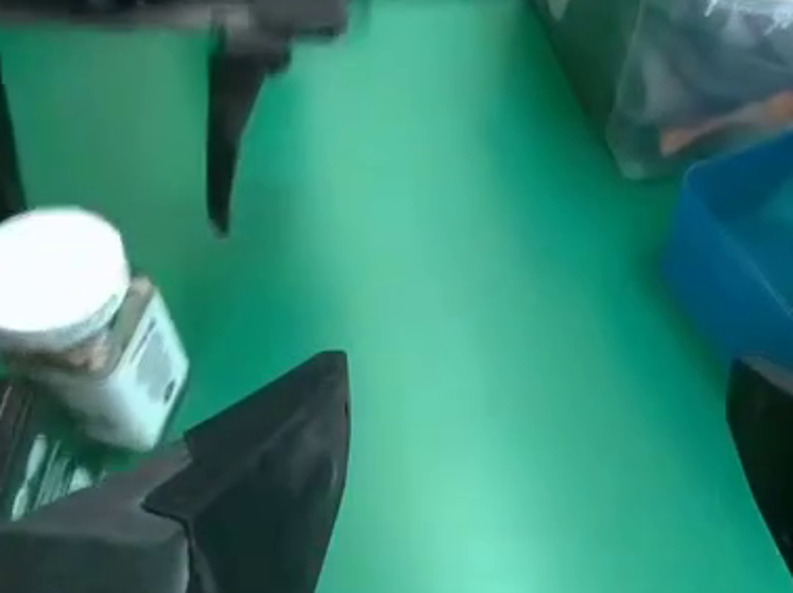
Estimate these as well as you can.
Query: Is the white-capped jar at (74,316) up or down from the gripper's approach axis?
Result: down
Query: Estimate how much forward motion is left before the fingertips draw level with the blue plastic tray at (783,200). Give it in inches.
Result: 12.5
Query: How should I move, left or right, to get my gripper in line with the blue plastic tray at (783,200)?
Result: right
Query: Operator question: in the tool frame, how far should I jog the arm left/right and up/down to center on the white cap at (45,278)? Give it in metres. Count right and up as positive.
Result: (-0.148, -0.023)
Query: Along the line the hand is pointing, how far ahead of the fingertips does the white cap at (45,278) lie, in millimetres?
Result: 101
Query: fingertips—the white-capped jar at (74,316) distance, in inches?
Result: 6.6
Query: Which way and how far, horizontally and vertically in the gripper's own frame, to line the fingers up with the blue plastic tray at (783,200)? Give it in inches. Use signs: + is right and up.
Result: (6.9, -2.2)
